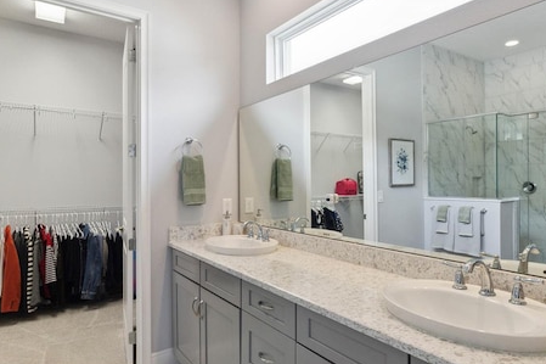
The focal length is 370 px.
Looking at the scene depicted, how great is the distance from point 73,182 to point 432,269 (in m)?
3.79

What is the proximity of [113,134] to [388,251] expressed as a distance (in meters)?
3.56

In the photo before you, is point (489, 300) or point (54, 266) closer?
point (489, 300)

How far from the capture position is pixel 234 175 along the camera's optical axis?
284cm

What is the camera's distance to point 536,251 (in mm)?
1143

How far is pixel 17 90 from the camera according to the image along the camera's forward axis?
389 centimetres

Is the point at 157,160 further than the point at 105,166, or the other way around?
the point at 105,166

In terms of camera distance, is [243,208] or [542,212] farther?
[243,208]

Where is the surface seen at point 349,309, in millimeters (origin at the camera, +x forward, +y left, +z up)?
(1126, -243, -403)

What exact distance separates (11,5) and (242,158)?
2592 mm

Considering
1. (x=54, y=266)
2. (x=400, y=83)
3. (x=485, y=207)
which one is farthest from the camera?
(x=54, y=266)

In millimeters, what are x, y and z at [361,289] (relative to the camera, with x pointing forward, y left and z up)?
(1381, -345, -415)

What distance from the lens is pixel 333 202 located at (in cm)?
206

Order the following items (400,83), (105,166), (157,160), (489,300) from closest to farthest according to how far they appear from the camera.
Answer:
(489,300) → (400,83) → (157,160) → (105,166)

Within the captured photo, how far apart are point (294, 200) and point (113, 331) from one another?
202cm

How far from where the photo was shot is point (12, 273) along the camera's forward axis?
3370 millimetres

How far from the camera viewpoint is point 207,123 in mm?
2742

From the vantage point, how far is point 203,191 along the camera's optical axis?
8.52 feet

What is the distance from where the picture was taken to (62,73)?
4.11 metres

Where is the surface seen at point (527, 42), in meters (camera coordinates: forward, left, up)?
(1.22, -0.87, 0.48)

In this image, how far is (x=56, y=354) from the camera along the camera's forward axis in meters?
2.78

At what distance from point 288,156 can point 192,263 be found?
2.94 ft

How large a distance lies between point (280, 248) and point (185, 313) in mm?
704
